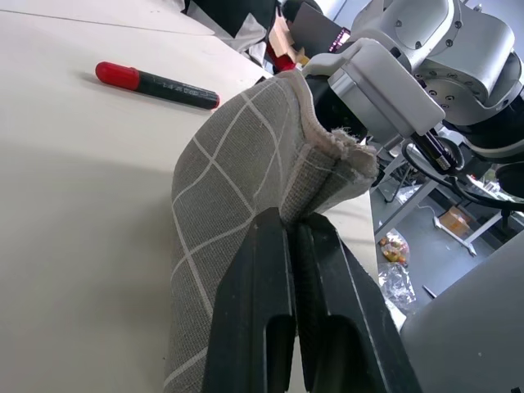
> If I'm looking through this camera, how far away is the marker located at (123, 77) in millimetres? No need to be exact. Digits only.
280
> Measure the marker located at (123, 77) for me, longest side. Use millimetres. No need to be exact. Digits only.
125
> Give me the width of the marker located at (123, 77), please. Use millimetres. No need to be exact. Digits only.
20
